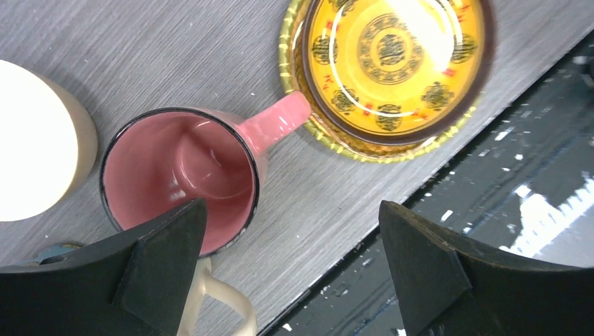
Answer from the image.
Q1. Determine how far the end effector tips are from the beige mug seen at (206, 286).
A1. Distance is 0.136 metres.

